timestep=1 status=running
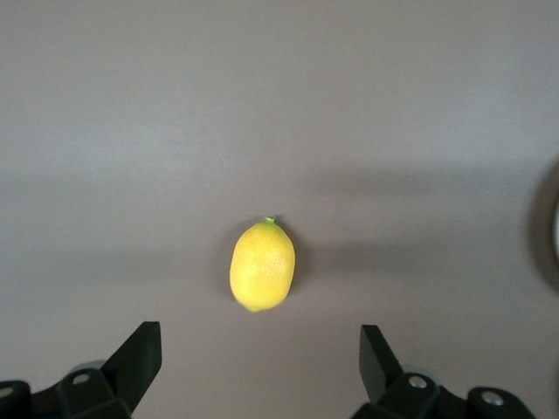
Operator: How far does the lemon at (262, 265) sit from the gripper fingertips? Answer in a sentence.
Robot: The lemon at (262, 265) is 15.1 cm away.
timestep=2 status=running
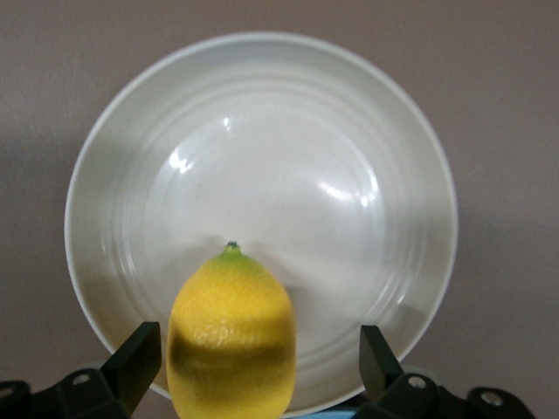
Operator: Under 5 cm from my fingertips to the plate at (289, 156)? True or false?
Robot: False.
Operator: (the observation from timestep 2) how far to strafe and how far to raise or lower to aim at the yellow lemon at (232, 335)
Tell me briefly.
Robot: Approximately 1.0 cm to the left and 1.4 cm up.
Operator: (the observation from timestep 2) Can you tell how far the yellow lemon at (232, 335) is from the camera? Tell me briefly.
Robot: Roughly 13.8 cm.
